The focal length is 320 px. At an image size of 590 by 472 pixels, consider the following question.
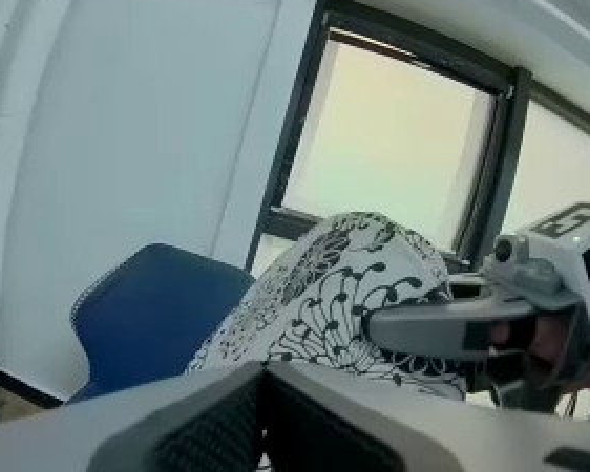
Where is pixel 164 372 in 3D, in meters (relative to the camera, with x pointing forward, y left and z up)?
(0.647, 0.282, -0.310)

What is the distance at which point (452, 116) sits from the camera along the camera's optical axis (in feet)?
3.991

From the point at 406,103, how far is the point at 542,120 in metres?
0.710

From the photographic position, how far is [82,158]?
2.545ft

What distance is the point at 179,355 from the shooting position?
64.9 cm

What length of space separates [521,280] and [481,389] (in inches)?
3.29

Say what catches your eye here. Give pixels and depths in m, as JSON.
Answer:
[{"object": "blue chair", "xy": [143, 305], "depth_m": 0.646}]

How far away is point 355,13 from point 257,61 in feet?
1.824

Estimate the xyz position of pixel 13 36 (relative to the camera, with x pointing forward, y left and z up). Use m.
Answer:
(0.493, 0.665, 0.468)

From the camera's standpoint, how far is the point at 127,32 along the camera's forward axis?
725mm

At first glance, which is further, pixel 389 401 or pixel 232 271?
pixel 232 271

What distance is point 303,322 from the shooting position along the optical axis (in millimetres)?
218

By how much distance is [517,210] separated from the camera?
1.289 m

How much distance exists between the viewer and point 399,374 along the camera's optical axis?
19.7cm

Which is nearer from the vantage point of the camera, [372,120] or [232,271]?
[232,271]

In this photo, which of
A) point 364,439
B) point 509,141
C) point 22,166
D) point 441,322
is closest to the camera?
point 364,439

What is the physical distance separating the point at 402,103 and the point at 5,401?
75.08 inches

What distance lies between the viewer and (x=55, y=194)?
0.783 m
